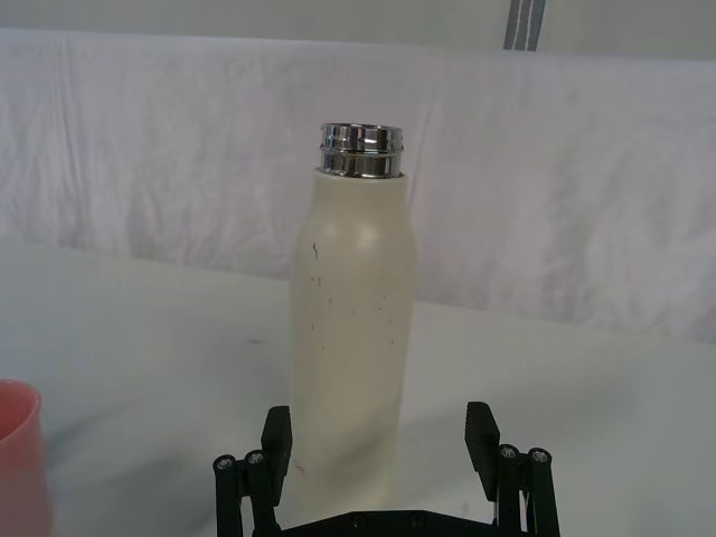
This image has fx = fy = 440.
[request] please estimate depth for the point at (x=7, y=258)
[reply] 61.9 cm
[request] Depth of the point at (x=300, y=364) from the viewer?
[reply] 22.9 cm
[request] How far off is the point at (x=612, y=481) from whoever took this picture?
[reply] 30.9 cm
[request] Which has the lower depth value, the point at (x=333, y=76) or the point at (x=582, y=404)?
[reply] the point at (x=582, y=404)
